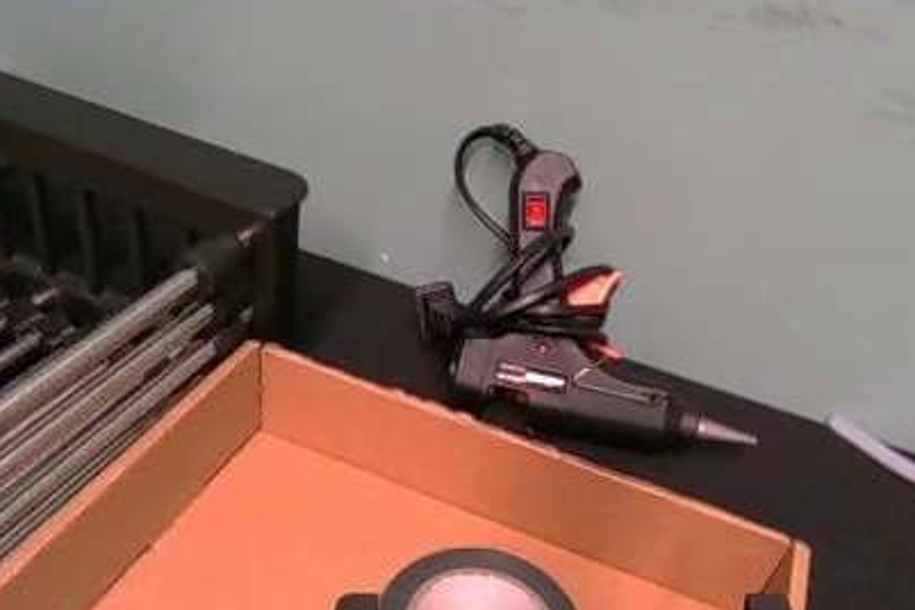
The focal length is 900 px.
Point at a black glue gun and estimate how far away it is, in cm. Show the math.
Location: (529, 344)
Endpoints: (454, 392), (617, 284)
Span in pixels = √((617 − 454)² + (392 − 284)²) = 196 px
True span ≈ 7.8 cm
Depth = focal length × true span ÷ span in pixels = 900 × 7.8 ÷ 196 = 35.8 cm
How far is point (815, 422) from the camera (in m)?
0.394
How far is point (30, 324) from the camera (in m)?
0.343
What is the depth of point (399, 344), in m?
0.395
